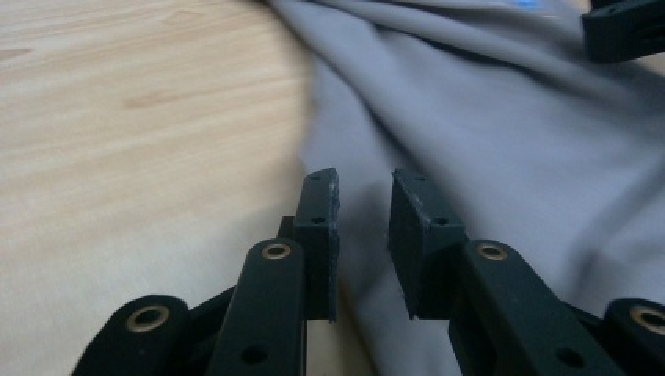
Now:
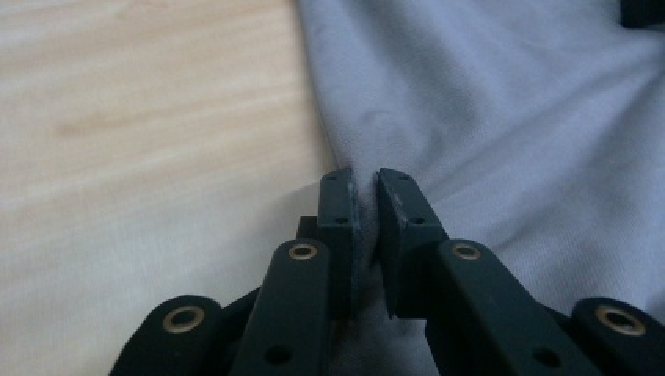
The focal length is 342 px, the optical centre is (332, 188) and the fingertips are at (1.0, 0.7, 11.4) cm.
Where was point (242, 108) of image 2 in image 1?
[264, 91]
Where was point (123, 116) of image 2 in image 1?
[173, 94]
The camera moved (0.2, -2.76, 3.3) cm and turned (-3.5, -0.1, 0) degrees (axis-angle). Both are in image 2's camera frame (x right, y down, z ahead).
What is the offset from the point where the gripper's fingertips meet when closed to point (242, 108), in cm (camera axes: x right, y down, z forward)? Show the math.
Match in image 1: (264, 91)
Lens distortion: small
Corrected for the turn = (264, 91) rotated by (3.5, 0.1, 0) degrees = (263, 68)
Shift in y = 68 - 108 = -40 px
Pixels from centre = 68 - 188 = -120 px
Depth = (focal length · move down - pixels from centre · move ahead) / shift = (342 · (-2.76) - (-120) · 3.3) / (-40) = (-943.92 - (-396)) / (-40) = -547.92 / (-40) = 13.7 cm
Right of the camera = (x - centre x) · depth / focal length = (242 - 332) · 13.7 / 342 = -3.6 cm
Down from the camera = (y - centre y) · depth / focal length = (108 - 188) · 13.7 / 342 = -3.2 cm
Offset = (right, down, depth) - fingertips = (-3.6, -3.2, 13.7) - (1.0, 0.7, 11.4) = (-4.6, -3.9, 2.3) cm
If I closed now, would that point be between the fingertips? no
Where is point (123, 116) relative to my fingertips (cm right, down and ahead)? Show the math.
Match in image 1: (173, 94)
Lens distortion: small
Corrected for the turn = (173, 94) rotated by (3.5, 0.1, 0) degrees = (171, 71)
Shift in x = 171 - 123 = 48 px
Pixels from centre = 171 - 332 = -161 px
Depth = (focal length · move right - pixels from centre · move ahead) / shift = (342 · 0.2 - (-161) · 3.3) / 48 = (68.4 - (-531.3)) / 48 = 599.7 / 48 = 12.5 cm
Right of the camera = (x - centre x) · depth / focal length = (123 - 332) · 12.5 / 342 = -7.6 cm
Down from the camera = (y - centre y) · depth / focal length = (116 - 188) · 12.5 / 342 = -2.6 cm
Offset = (right, down, depth) - fingertips = (-7.6, -2.6, 12.5) - (1.0, 0.7, 11.4) = (-8.6, -3.3, 1.1) cm
If I closed now, would that point be between the fingertips? no
